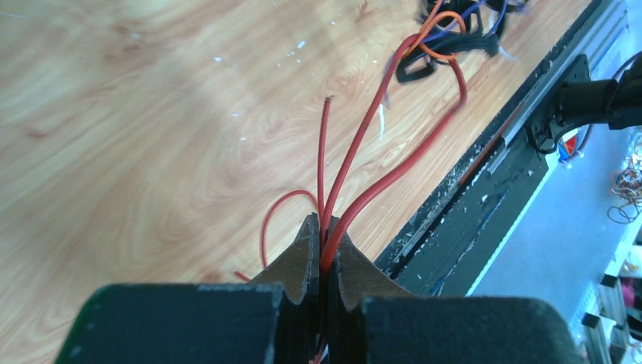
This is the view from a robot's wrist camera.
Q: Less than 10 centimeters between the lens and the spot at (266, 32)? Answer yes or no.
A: No
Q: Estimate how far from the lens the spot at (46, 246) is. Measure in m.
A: 0.192
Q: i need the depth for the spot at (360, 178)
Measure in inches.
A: 12.4
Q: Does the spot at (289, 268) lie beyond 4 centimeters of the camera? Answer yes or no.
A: Yes
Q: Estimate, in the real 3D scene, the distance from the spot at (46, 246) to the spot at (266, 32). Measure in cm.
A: 20.2
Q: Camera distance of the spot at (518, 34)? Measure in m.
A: 0.436
